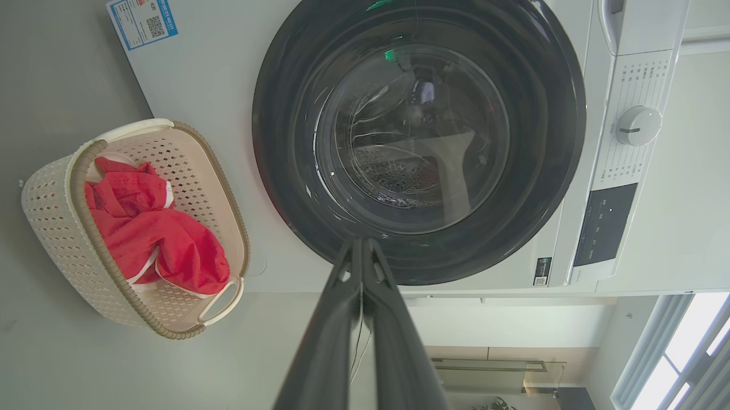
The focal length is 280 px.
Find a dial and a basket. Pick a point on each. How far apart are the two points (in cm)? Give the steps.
Dial: pixel (640, 123), depth ≈ 33.7 cm
Basket: pixel (158, 141), depth ≈ 37.9 cm
Gap in the image plane ≈ 63.8 cm
Depth gap = 37.9 − 33.7 = 4.2 cm
Total distance = √(gap in the image plane² + depth gap²) = √(63.8² + 4.2²) = 63.9 cm
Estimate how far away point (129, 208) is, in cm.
38.0
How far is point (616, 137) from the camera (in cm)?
36.2
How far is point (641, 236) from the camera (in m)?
0.454
